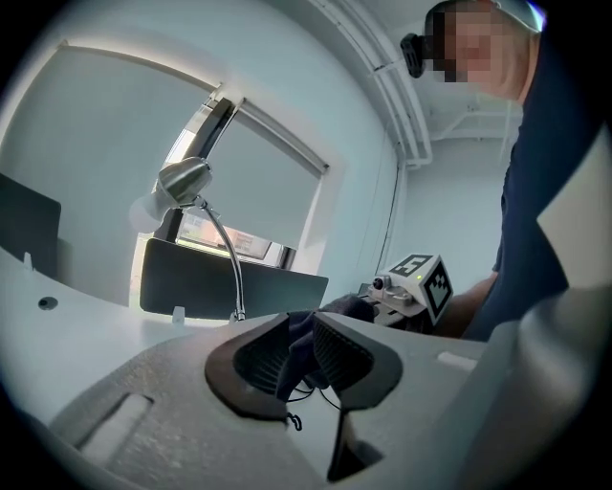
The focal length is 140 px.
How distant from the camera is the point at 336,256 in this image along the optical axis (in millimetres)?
954

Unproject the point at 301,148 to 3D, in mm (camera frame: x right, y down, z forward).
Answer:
(-17, -610, 833)

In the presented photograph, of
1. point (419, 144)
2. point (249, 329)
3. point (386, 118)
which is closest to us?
point (249, 329)

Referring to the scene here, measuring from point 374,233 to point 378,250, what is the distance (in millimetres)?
252

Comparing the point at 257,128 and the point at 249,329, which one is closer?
the point at 249,329

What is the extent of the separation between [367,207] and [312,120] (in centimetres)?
81.1

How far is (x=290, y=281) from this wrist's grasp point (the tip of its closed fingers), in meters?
0.531

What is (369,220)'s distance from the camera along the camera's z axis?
1.235 meters

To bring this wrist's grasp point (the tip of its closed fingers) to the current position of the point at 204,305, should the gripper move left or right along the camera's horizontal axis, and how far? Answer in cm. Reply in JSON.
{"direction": "left", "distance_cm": 34.7}

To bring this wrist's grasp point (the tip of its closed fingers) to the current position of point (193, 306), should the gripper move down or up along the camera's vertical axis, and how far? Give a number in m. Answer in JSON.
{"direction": "down", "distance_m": 0.157}

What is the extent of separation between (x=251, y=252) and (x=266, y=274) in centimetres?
64.3

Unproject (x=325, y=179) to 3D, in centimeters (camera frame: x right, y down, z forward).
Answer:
(15.2, -46.0, 98.1)

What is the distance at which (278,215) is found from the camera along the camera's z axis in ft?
2.754

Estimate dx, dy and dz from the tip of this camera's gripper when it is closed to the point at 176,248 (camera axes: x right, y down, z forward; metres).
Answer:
(-0.380, -0.039, 0.229)

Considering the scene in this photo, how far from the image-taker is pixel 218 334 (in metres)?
0.067

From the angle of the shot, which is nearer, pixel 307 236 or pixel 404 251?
pixel 307 236

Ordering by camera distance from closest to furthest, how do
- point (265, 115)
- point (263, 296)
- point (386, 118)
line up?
point (263, 296), point (265, 115), point (386, 118)

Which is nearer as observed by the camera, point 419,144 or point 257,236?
point 257,236

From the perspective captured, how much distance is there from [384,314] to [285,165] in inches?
34.97

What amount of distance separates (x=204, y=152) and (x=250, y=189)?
0.992 feet

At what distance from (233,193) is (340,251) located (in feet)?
2.464

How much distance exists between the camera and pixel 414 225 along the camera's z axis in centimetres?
160.9

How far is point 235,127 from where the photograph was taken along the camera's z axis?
587 millimetres

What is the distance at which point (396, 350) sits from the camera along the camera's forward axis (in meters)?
0.053

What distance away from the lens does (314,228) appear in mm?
940

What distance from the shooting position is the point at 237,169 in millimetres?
647

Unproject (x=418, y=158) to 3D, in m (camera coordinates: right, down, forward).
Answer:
(1.594, -1.191, 1.534)
